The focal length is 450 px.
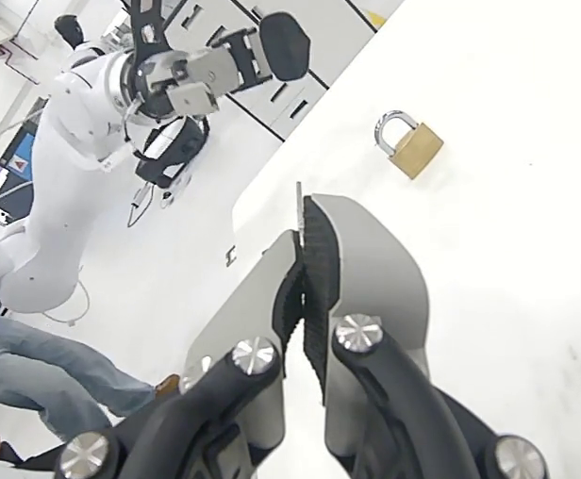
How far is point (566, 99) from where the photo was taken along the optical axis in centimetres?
31.6

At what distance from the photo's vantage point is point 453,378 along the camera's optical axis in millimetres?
275

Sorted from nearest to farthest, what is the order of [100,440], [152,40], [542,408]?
[100,440], [542,408], [152,40]

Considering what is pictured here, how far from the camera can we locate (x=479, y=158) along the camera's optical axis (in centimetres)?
35.6

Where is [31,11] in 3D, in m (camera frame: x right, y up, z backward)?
(-3.101, 2.762, -5.243)

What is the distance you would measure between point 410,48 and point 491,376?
0.42m

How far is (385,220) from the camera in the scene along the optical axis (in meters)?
0.41

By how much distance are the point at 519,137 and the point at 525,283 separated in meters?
0.12

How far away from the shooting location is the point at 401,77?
52.2cm

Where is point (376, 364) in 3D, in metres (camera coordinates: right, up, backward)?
(0.016, -0.022, -0.084)

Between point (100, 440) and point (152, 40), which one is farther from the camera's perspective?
point (152, 40)

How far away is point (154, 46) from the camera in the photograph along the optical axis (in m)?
0.40

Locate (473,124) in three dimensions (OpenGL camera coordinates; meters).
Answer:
(0.157, 0.098, -0.381)

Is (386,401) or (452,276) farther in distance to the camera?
(452,276)

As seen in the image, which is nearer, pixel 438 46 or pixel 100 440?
pixel 100 440

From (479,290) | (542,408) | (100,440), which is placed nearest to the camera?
(100,440)

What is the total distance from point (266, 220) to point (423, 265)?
30.2 cm

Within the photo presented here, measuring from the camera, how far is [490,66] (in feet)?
1.33

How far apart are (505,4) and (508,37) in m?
0.06

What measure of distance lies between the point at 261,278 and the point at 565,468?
0.612 feet

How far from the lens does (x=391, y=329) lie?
98 mm

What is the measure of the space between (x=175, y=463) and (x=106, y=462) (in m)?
0.01

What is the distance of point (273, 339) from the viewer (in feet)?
0.31
